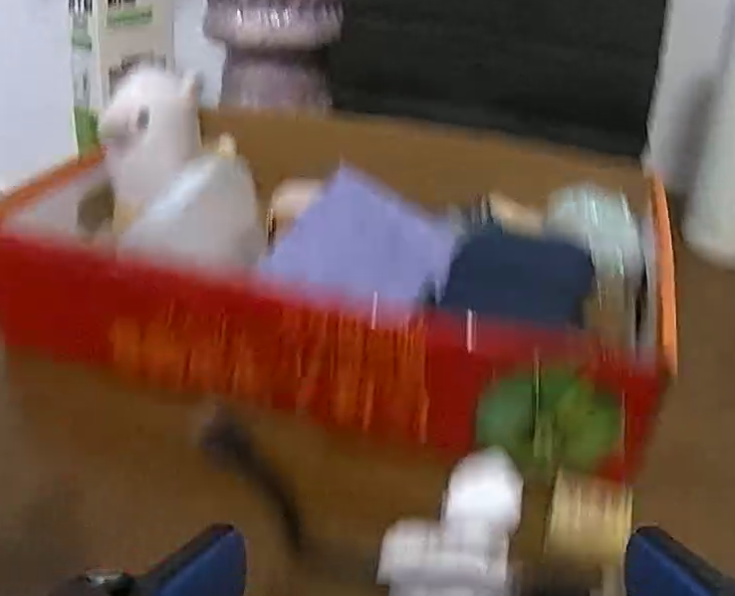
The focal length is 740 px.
Find the depth of the spot at x=158, y=523. Roughly is fine. 0.26 m.
For this image, determine the depth of the spot at x=158, y=146. Roughly is fine. 0.38 m.
Find the distance between the spot at x=122, y=289 and the camera. Roughly is fine. 0.31 m.
Pick the nearer of the spot at x=122, y=417 and the spot at x=122, y=12. The spot at x=122, y=417.
What's the depth to the spot at x=692, y=237? Roughly is fine. 0.50 m.
What is the distance between the camera and the spot at x=415, y=538? Roughly is fine. 0.24 m.
Can you estimate how far the spot at x=122, y=12 is from the spot at x=158, y=523? Roughly is fine. 0.43 m.
